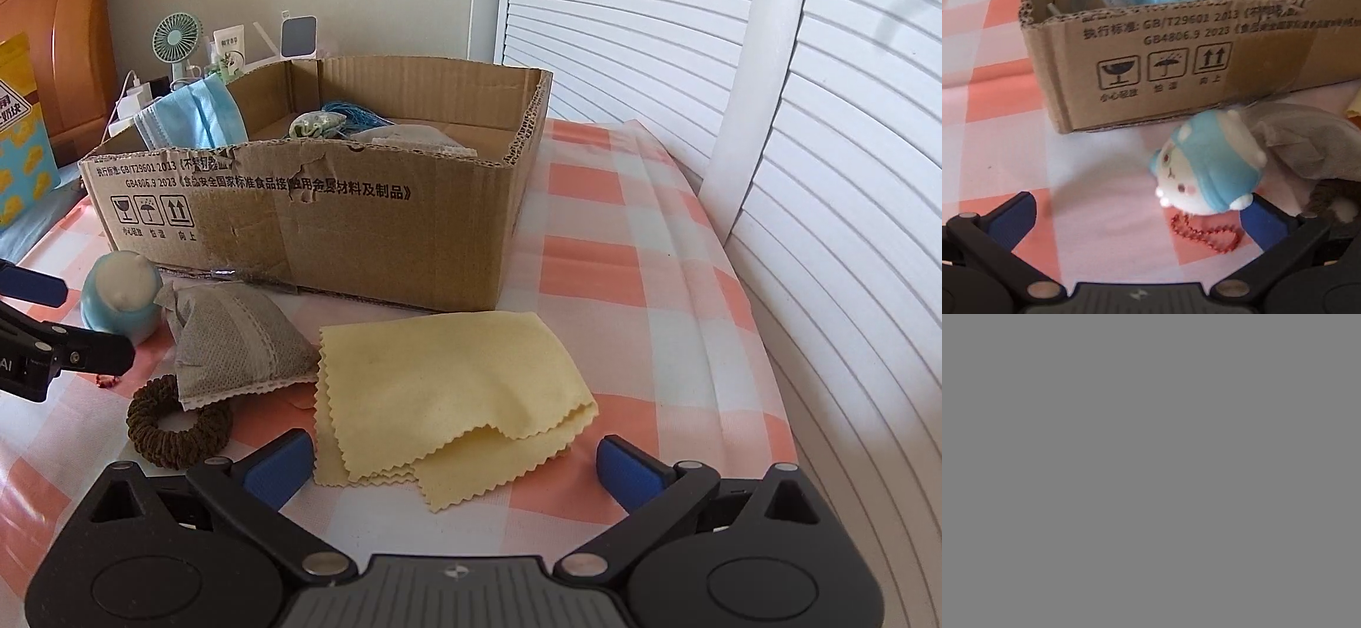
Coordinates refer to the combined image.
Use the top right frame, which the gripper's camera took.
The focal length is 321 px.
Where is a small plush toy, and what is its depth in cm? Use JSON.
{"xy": [1207, 166], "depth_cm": 13.0}
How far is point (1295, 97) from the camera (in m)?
0.202
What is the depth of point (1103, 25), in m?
0.128
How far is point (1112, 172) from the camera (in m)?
0.171
